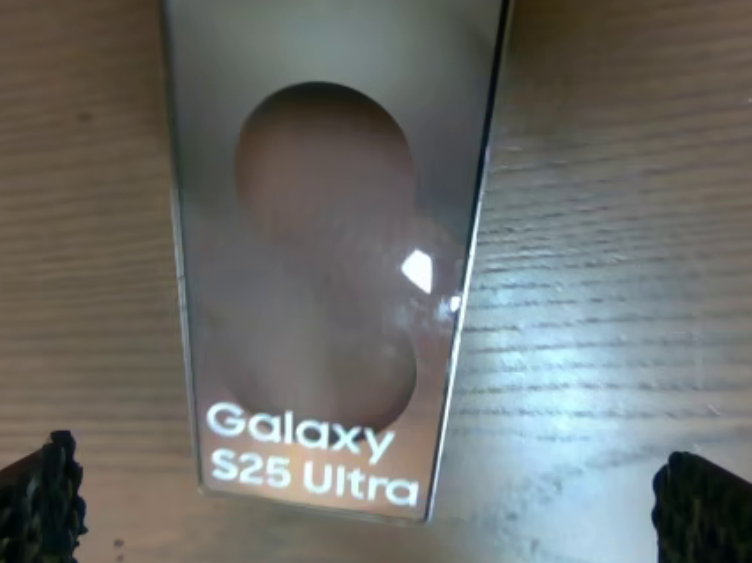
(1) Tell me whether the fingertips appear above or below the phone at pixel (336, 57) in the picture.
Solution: below
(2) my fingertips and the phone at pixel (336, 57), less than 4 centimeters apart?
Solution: no
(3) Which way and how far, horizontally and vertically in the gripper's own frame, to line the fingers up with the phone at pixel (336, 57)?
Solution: left by 1.0 centimeters and up by 6.1 centimeters
